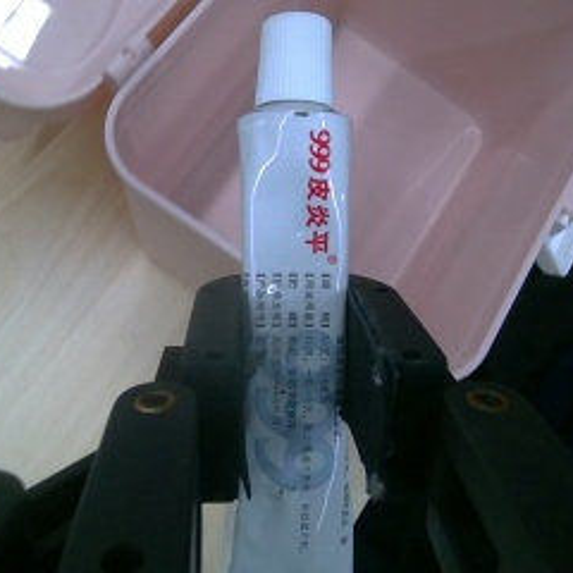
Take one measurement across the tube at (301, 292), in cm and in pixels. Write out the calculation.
Physical size: about 1.9 cm
Opposite edges: (247, 292), (344, 292)
Apparent size = 344 - 247 = 97 px
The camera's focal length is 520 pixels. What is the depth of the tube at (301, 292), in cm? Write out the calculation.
Distance from the camera = focal length * physical size / apparent size = 520 * 1.9 / 97 = 10.2 cm
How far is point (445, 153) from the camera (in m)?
0.34
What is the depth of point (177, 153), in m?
0.30
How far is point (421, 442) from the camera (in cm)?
7.8
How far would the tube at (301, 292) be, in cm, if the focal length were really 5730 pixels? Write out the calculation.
Distance from the camera = focal length * physical size / apparent size = 5730 * 1.9 / 97 = 112.2 cm
